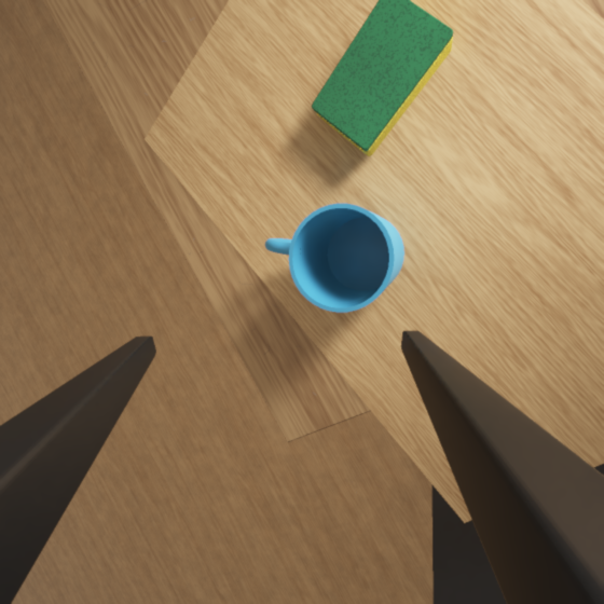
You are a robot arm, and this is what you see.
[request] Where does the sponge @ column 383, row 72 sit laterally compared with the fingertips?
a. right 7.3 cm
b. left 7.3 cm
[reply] a. right 7.3 cm
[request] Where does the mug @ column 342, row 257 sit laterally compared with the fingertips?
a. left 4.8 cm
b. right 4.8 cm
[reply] b. right 4.8 cm
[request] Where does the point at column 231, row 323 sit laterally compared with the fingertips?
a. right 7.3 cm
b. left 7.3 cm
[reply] b. left 7.3 cm
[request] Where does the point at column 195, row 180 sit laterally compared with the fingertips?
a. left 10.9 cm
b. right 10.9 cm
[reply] a. left 10.9 cm
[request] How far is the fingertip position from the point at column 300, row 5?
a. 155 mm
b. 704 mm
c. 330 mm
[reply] c. 330 mm
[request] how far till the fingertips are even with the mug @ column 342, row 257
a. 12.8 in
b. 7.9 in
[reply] b. 7.9 in
